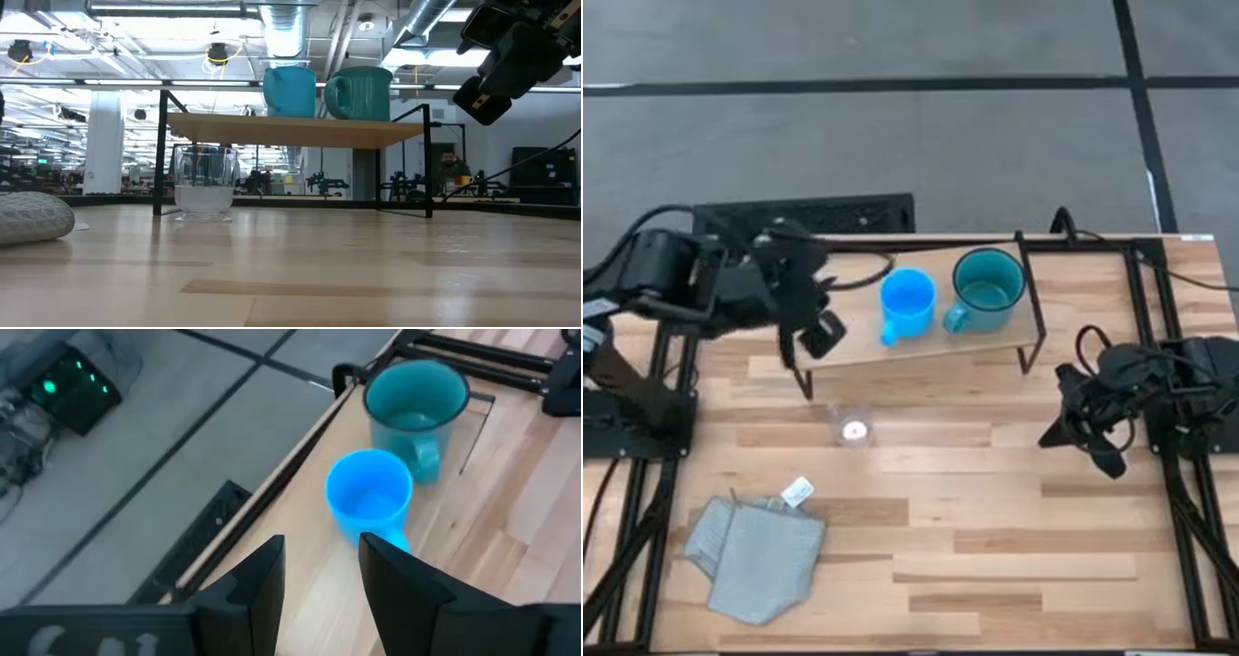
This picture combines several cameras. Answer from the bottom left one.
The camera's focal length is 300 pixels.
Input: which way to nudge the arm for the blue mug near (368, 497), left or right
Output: right
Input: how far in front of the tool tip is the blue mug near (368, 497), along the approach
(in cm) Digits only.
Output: 26.5
